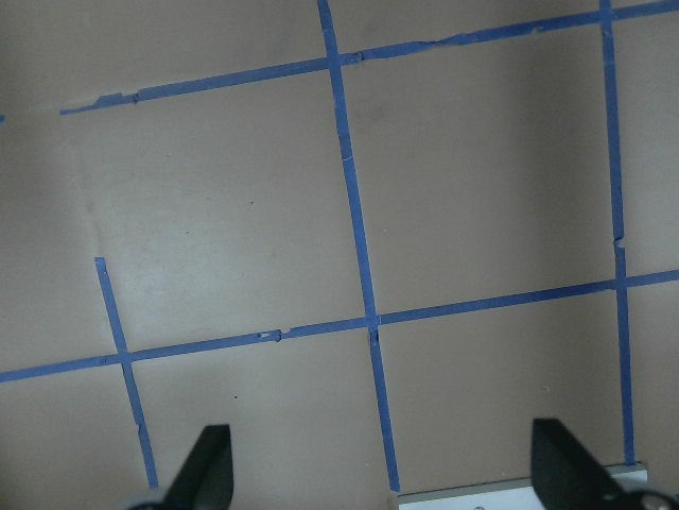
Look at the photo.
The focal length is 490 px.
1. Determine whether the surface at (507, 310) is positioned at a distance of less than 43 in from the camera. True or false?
True
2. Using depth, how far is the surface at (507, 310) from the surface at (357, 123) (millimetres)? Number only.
226
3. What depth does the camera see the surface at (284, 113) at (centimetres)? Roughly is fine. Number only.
44
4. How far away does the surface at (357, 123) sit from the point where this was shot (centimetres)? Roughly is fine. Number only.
44
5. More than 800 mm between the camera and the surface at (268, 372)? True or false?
False
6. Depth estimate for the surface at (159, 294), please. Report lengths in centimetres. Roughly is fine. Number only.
47
